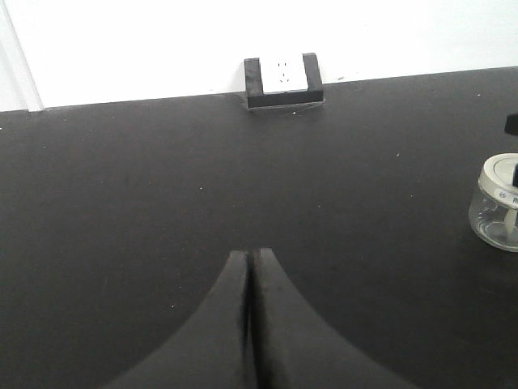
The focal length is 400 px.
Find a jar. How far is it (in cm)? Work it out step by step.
Pixel: (494, 208)
Edge pixels: (493, 156), (493, 245)
Size in pixels = 245 - 156 = 89 px
Actual size ≈ 9.2 cm
Depth = focal length · actual size / size in pixels = 400 · 9.2 / 89 = 41.3 cm
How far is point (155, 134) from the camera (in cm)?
69.5
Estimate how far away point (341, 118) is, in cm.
70.1
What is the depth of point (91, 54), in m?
0.770
